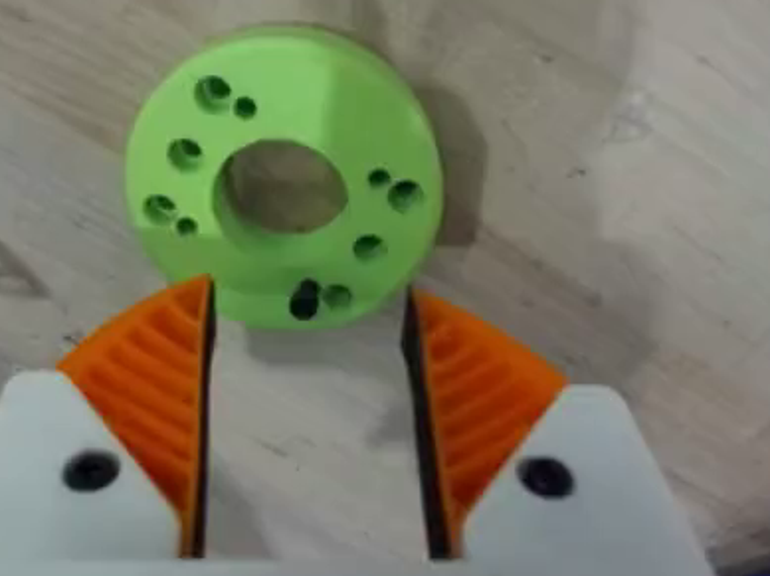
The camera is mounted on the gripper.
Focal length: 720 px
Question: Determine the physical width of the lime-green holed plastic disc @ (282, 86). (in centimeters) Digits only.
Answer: 8.4

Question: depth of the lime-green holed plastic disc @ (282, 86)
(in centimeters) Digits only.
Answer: 18.2

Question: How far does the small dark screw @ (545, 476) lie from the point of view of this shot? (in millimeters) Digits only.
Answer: 117

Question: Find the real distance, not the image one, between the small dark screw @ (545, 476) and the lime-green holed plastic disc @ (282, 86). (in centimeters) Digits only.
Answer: 11.3

